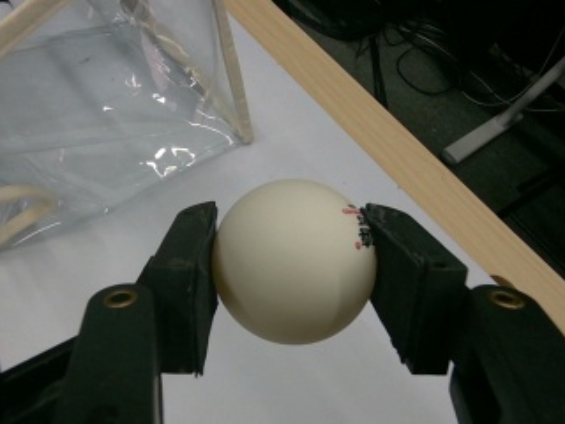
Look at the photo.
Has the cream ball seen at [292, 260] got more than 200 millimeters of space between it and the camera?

No.

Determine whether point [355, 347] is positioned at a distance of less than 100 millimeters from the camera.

No.

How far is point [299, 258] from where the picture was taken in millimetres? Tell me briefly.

Point [299, 258] lies at roughly 81 millimeters from the camera.

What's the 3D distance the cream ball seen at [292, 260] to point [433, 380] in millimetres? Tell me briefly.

Taking depth into account, the cream ball seen at [292, 260] and point [433, 380] are 280 millimeters apart.

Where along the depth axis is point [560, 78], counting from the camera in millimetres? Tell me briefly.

The estimated depth of point [560, 78] from the camera is 1361 millimeters.

